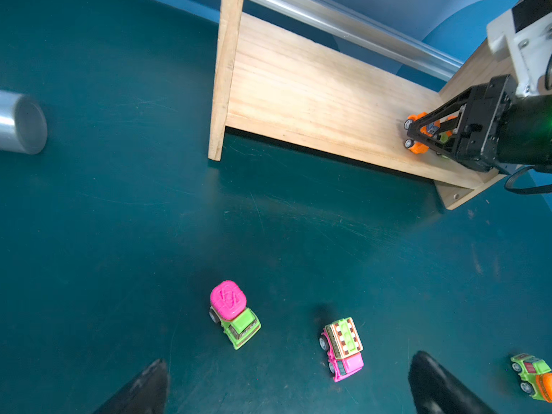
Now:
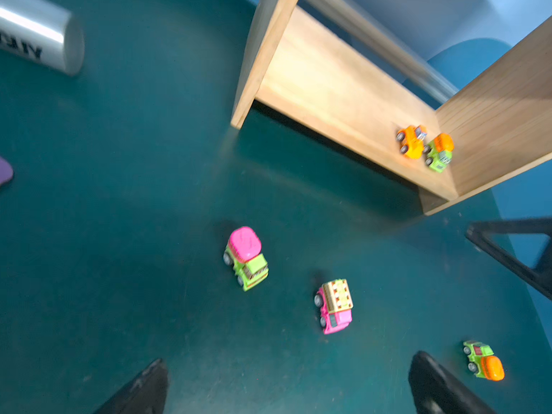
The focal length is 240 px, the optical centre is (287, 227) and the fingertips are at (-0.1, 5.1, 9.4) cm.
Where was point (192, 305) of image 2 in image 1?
[178, 378]
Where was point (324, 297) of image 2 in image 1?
[329, 341]
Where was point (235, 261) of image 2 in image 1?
[221, 320]
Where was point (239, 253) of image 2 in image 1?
[222, 312]
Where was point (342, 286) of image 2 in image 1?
[347, 327]
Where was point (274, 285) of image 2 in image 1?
[270, 334]
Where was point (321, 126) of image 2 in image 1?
[305, 140]
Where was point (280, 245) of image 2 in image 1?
[274, 286]
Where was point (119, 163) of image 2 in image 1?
[90, 233]
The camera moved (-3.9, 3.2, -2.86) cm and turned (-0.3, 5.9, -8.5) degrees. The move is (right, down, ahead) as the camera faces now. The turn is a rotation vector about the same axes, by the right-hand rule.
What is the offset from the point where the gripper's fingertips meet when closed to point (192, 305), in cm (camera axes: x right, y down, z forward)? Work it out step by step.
Same point in image 1: (178, 378)
Lens distortion: small
Without the rotation = (178, 378) rotated by (0.3, -5.9, 8.5) degrees = (124, 365)
Disparity in x = 124 - 192 = -68 px
Pixels from centre = 124 - 287 = -163 px
Depth = (focal length * move right - pixels from centre * move ahead) / disparity = (240 * (-3.9) - (-163) * (-2.86)) / (-68) = (-936 - 466.18) / (-68) = -1402.18 / (-68) = 20.6 cm
Right of the camera: about -8.2 cm
Down from the camera: about 6.2 cm
Offset = (right, down, depth) - fingertips = (-8.2, 6.2, 20.6) - (-0.1, 5.1, 9.4) = (-8.1, 1.1, 11.2) cm
Between the fingers? no
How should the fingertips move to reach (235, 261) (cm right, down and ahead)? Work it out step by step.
Same point in image 1: (221, 320)
Lens distortion: small
Without the rotation = (221, 320) rotated by (0.3, -5.9, 8.5) degrees = (180, 309)
Disparity in x = 180 - 235 = -55 px
Pixels from centre = 180 - 287 = -107 px
Depth = (focal length * move right - pixels from centre * move ahead) / disparity = (240 * (-3.9) - (-107) * (-2.86)) / (-55) = (-936 - 306.02) / (-55) = -1242.02 / (-55) = 22.6 cm
Right of the camera: about -4.8 cm
Down from the camera: about 3.0 cm
Offset = (right, down, depth) - fingertips = (-4.8, 3.0, 22.6) - (-0.1, 5.1, 9.4) = (-4.7, -2.1, 13.2) cm
Between the fingers? no
